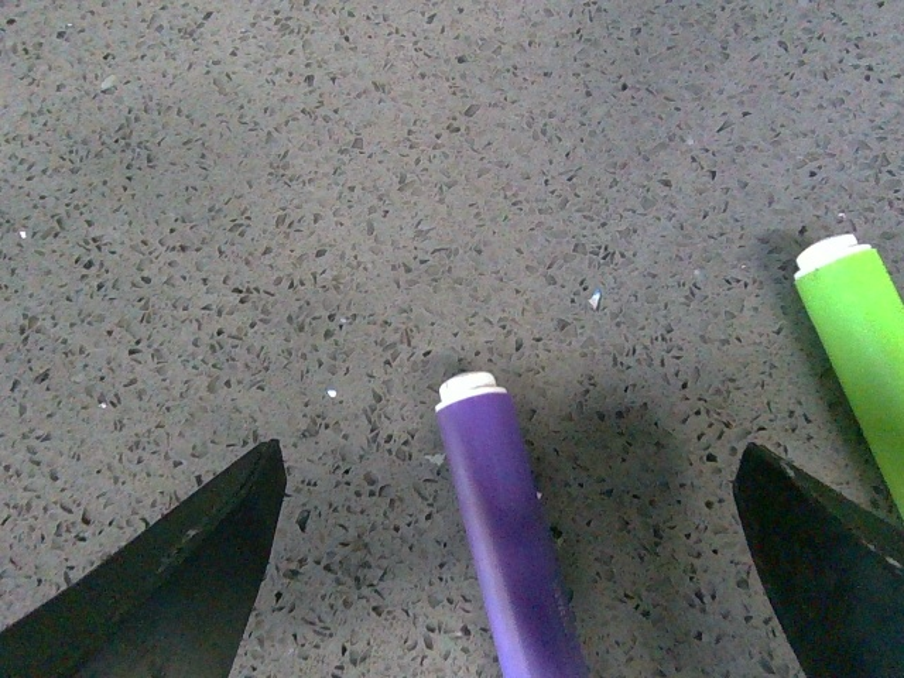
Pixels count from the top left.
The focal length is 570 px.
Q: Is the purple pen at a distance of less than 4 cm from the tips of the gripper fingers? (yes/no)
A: yes
